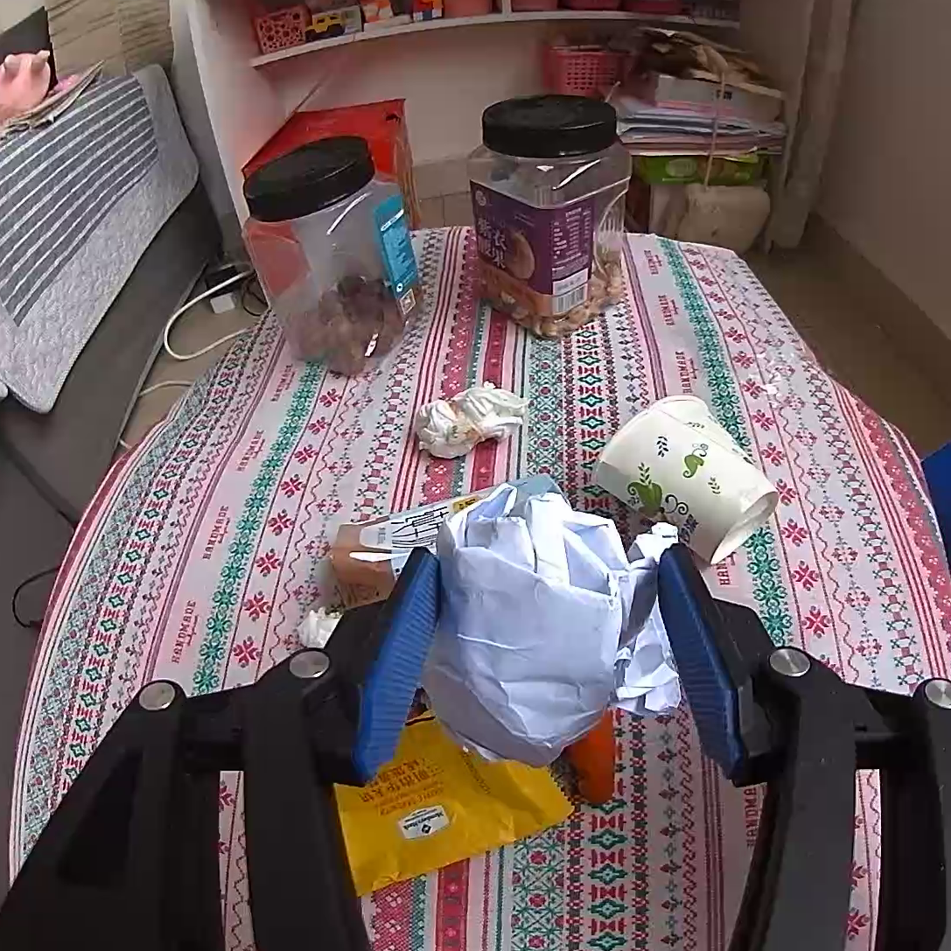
[request] Width across the small paper wad, please. In cm, please. A rough figure will do. Leave out the unit.
[reply] 3
[request] the tipped paper cup how wide
In cm, please. A rough figure will do. Leave out the unit.
[reply] 6
[request] nearer the camera? the patterned table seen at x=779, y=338 or the tipped paper cup
[reply] tipped paper cup
[request] Longest side of the small paper wad — how long, in cm? A rough figure will do. Leave out the unit.
[reply] 7
[request] Which is closest to the camera between the yellow wrapper and the small paper wad?
[reply] yellow wrapper
